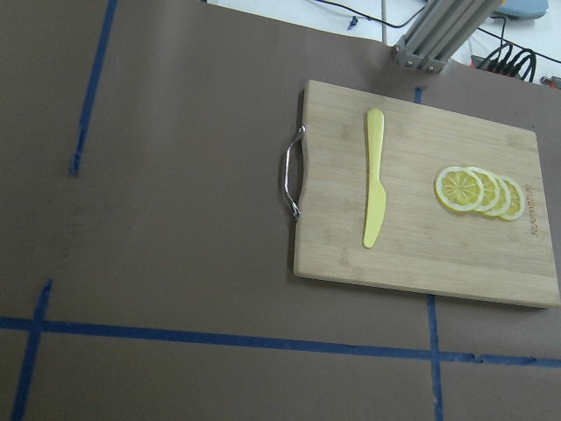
**Question:** If I'm looking through this camera, how far away is pixel (258, 225)?
A. 44.4 centimeters
B. 23.1 centimeters
C. 12.0 centimeters
D. 6.2 centimeters
**Answer:** A

**Question:** Can you estimate how far pixel (536, 92) is from pixel (390, 253)?
A. 57.7 centimeters
B. 37.9 centimeters
C. 24.9 centimeters
**Answer:** B

**Question:** Pixel (148, 215) — depth?
A. 11.2 centimeters
B. 5.7 centimeters
C. 42.0 centimeters
D. 21.6 centimeters
**Answer:** C

